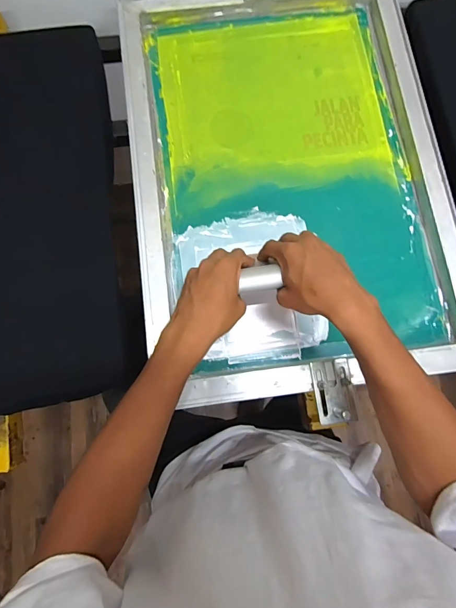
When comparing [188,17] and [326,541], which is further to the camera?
[188,17]

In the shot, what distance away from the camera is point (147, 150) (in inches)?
19.83

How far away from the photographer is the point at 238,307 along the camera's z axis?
38.0 cm

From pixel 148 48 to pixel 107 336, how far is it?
524mm

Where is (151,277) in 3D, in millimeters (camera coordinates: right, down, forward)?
(-109, -39, 475)

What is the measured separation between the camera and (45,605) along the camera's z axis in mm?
236

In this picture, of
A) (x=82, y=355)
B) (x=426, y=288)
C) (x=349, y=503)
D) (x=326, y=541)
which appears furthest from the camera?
(x=82, y=355)

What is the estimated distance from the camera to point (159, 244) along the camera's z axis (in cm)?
48.1

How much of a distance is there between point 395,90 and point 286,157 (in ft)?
0.700

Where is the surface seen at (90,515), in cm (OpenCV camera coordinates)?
(-11.4, 17.3, 28.6)

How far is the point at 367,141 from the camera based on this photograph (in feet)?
1.786

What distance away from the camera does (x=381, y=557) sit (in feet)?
0.821

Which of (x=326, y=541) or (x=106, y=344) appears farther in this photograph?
(x=106, y=344)

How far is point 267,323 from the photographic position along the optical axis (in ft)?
1.647

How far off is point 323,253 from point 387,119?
34.5cm

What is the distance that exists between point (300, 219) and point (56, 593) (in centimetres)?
49.0

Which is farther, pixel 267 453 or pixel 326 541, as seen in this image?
pixel 267 453

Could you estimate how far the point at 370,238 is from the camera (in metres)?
0.524

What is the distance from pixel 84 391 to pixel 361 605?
519mm

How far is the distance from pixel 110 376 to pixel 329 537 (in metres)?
0.494

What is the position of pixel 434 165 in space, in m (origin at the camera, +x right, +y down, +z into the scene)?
(0.311, -0.212, 0.517)

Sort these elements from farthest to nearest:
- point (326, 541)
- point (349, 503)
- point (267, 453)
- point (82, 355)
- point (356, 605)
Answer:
point (82, 355)
point (267, 453)
point (349, 503)
point (326, 541)
point (356, 605)

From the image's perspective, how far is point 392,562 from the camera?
0.247m
